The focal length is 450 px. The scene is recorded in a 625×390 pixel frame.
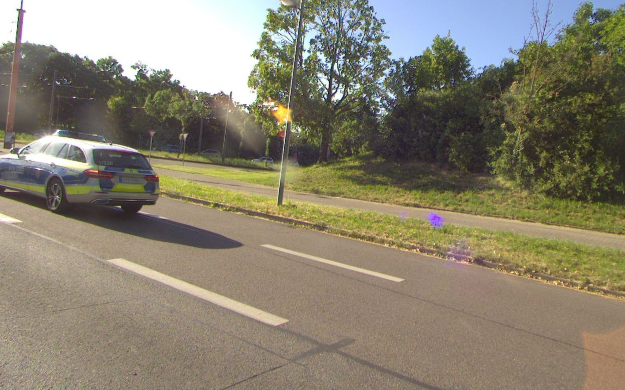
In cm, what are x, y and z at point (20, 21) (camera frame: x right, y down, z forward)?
(-2185, -1254, 3481)

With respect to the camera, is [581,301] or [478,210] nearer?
[581,301]

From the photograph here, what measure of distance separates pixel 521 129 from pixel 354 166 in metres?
9.65

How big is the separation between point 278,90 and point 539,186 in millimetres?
13751

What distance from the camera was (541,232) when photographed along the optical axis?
41.2 ft

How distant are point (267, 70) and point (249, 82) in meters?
2.39

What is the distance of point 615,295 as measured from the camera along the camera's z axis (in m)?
7.51

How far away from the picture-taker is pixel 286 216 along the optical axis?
41.1 ft

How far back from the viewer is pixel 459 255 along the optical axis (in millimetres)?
9472

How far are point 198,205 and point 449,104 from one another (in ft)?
47.0

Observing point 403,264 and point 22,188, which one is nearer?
point 403,264

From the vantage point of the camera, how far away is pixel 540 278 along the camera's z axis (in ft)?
27.2

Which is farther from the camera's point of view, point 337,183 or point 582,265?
point 337,183

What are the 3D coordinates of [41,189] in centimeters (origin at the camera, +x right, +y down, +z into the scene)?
(-563, -13, 977)

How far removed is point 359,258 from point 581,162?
12.6 meters

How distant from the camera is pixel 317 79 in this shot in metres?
24.9

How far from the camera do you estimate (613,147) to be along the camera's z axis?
16338 millimetres

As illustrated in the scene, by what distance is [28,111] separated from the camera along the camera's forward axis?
69.7m

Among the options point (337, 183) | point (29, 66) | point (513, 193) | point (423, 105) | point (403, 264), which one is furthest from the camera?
point (29, 66)

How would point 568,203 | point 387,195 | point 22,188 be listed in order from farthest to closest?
point 387,195 > point 568,203 > point 22,188

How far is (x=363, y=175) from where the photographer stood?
76.4 ft

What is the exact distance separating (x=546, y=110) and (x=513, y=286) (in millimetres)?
12719

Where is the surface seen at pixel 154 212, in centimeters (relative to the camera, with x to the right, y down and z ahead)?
(-352, 38, 1036)
